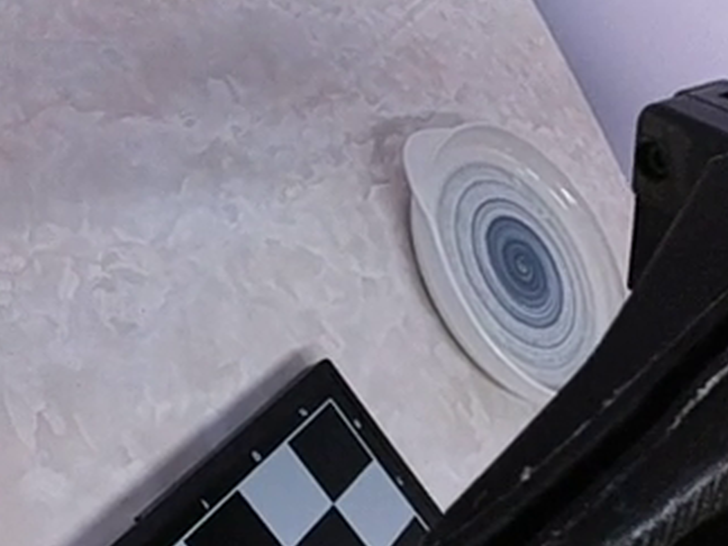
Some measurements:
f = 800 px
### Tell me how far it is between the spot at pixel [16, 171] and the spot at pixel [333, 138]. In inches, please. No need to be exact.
about 7 inches

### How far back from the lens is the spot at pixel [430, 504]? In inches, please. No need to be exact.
about 14 inches

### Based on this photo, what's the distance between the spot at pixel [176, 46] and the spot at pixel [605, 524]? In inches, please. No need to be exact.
about 14 inches

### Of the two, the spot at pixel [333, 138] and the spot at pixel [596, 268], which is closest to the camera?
the spot at pixel [333, 138]

